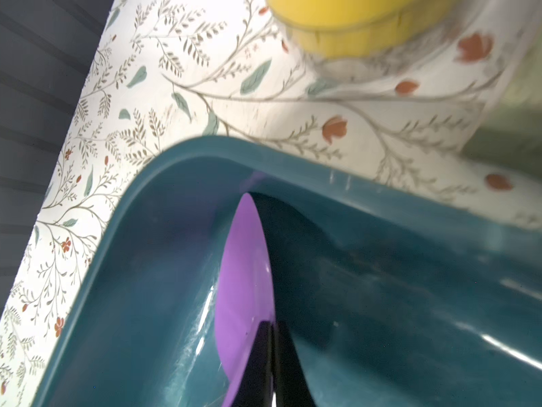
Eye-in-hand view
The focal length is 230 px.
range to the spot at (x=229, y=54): 7.3 inches
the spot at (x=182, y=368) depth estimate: 5.9 inches
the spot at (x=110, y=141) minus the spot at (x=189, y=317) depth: 3.5 inches
